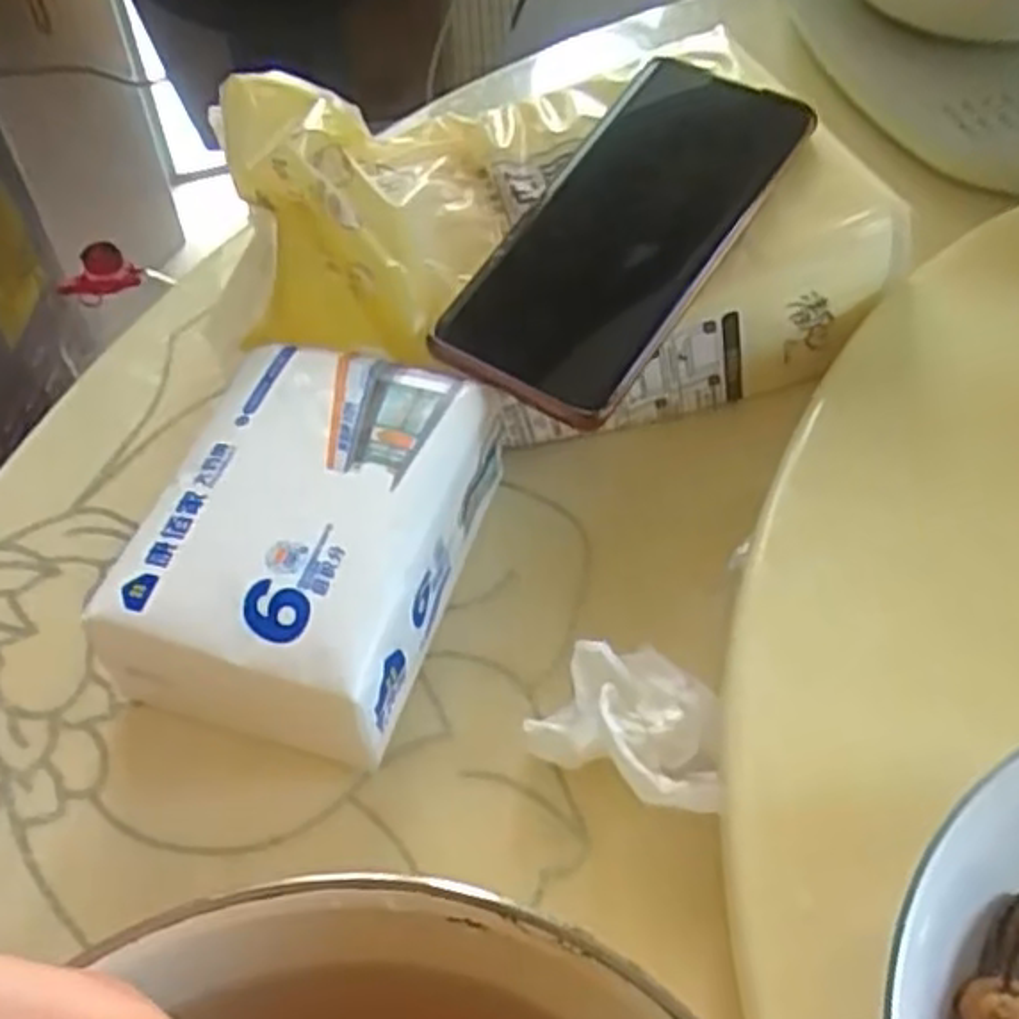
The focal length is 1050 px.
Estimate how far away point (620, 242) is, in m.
0.385
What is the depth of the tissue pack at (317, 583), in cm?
35.6
